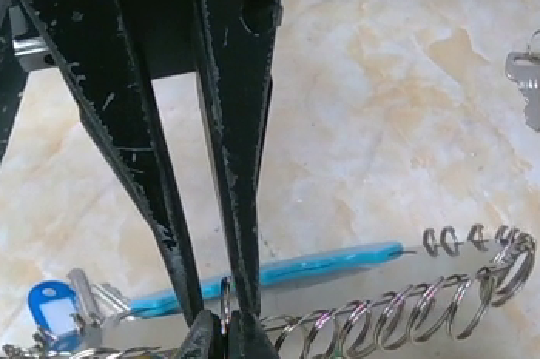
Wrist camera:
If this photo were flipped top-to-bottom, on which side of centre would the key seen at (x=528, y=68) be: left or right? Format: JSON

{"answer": "right"}

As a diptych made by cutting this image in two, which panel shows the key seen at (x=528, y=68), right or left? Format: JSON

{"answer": "right"}

